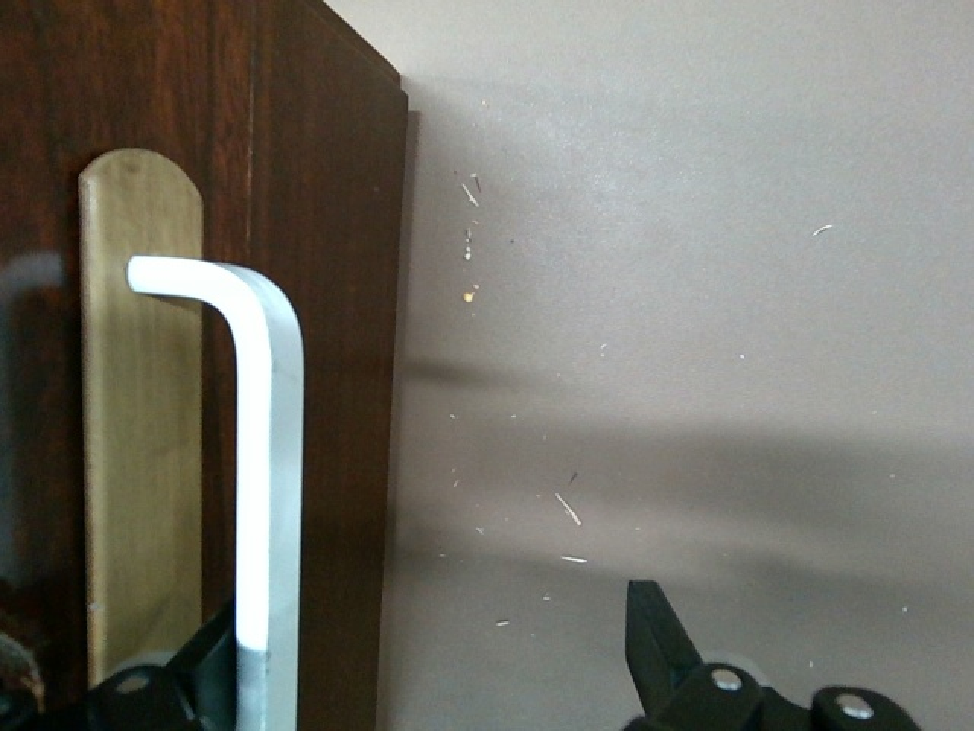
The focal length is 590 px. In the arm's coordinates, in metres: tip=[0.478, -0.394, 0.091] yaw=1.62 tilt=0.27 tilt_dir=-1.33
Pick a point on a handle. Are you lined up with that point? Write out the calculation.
Handle: at (274, 457)
Where the gripper would land: (528, 480)
Offset right in the picture ~ -0.019 m
Offset up in the picture ~ 0.052 m
Picture right, in the arm's axes = (cos(yaw), sin(yaw)) = (cos(1.62), sin(1.62)) = (-0.049, 0.999)
Picture up, in the arm's axes = (-sin(yaw), cos(yaw)) = (-0.999, -0.049)
Move = offset right * picture right + offset up * picture up = -0.019 * (-0.049, 0.999) + 0.052 * (-0.999, -0.049) = (-0.051, -0.022) m
Goal = tip + move = (0.478, -0.394) + (-0.051, -0.022) = (0.427, -0.416) m
Distance to move = sqrt((-0.051)**2 + (-0.022)**2) = 0.056 m
Lined up (within 0.02 m)? 0.056 >= 0.02, so no
